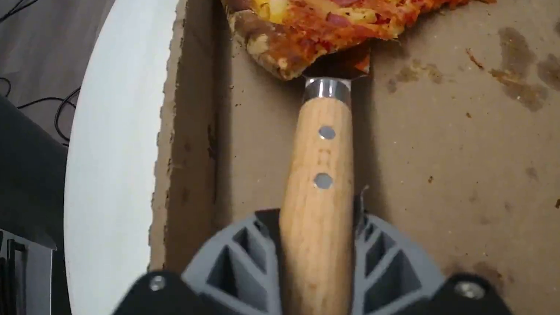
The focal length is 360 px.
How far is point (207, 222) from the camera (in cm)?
15.3
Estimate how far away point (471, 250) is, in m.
0.15
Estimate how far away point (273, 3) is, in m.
0.21
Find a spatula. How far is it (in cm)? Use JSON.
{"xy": [317, 197], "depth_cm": 10.1}
